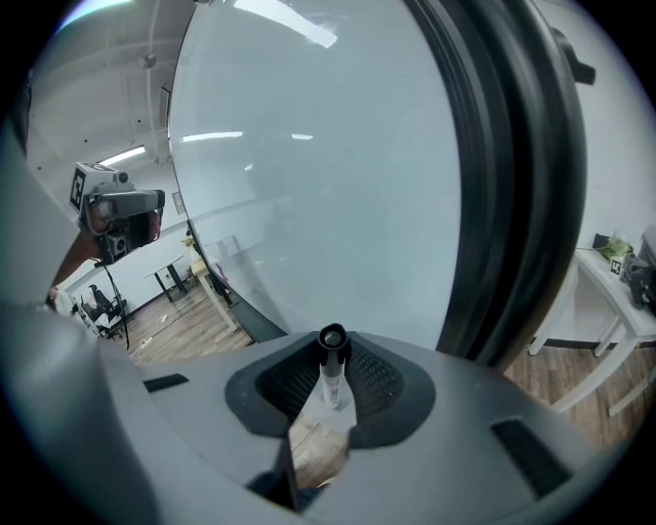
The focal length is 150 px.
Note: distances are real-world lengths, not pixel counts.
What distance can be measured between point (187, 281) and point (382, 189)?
381.7cm

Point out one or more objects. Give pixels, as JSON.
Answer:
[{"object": "black cap", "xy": [332, 345]}]

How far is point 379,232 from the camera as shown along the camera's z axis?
3.00 inches

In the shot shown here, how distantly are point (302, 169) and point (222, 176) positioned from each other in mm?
157

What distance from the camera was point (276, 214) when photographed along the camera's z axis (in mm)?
124

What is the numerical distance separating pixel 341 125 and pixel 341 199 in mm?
38

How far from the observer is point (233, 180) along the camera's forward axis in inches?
5.94

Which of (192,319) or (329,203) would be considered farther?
(192,319)

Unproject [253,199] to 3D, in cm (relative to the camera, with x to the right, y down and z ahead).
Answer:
(-7.5, -5.9, 13.7)

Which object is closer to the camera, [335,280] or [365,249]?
[365,249]

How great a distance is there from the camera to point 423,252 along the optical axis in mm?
67

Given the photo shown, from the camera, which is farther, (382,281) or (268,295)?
(268,295)

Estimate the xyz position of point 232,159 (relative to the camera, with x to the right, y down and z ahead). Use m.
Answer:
(-0.107, -0.108, 0.134)

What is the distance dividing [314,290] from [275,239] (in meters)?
0.061

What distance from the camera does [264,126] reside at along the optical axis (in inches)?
3.49

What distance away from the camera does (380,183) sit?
65mm

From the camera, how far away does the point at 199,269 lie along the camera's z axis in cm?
117.1

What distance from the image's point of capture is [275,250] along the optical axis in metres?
0.151
